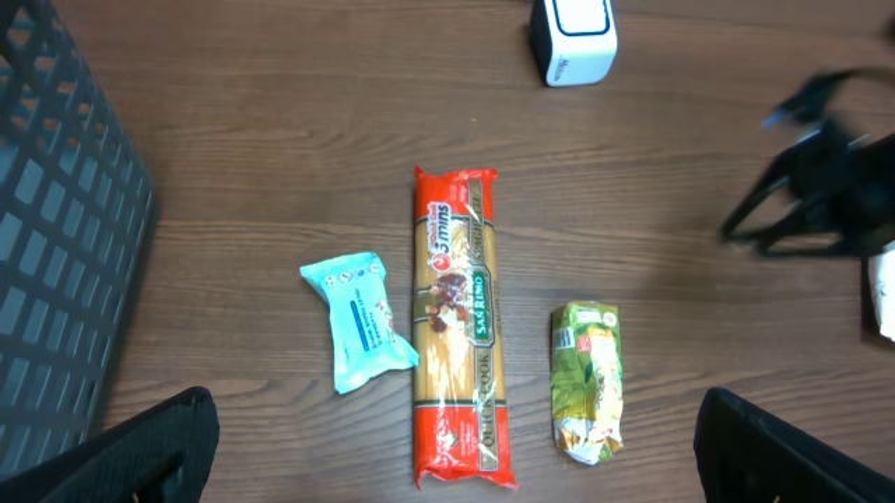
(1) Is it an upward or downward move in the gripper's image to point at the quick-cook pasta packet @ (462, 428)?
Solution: down
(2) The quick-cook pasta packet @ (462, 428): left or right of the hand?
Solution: right
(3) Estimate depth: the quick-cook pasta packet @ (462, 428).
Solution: approximately 15.2 inches
